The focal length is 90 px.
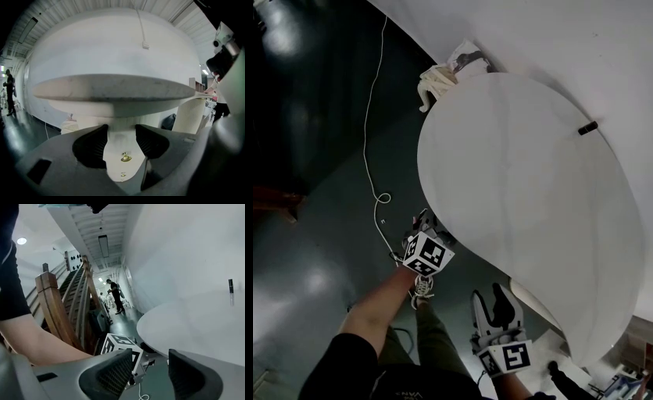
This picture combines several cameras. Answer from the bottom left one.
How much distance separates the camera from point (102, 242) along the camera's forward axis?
6.930 ft

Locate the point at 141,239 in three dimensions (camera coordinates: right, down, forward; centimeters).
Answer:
(27.9, -109.2, 138.6)

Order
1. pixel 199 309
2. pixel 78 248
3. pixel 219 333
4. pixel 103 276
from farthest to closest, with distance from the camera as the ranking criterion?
pixel 103 276 → pixel 78 248 → pixel 199 309 → pixel 219 333

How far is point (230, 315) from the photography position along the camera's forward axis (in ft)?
0.466

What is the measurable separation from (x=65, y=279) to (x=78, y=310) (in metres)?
3.257

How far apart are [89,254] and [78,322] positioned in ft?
8.466

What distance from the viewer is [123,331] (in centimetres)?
226.6

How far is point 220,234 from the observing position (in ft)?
0.864

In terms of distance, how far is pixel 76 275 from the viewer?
1741 mm

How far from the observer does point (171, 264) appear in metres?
0.861

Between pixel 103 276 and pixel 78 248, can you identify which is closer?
pixel 78 248

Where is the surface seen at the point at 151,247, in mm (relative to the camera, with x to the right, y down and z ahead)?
(383, -810, 1170)

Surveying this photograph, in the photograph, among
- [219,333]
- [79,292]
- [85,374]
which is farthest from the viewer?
[79,292]

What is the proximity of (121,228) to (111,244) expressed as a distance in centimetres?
78.3

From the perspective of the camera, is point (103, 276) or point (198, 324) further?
point (103, 276)

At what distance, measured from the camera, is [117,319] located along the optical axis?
350.6 centimetres

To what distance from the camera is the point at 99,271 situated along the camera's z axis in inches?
171.29

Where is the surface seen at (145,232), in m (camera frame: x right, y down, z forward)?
(0.292, -1.089, 1.187)

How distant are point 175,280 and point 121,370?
1030 mm

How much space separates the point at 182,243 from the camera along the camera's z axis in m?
0.606

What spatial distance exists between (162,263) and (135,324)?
5.719 feet

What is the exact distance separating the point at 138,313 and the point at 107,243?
2.395 meters

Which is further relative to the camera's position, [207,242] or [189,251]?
[189,251]
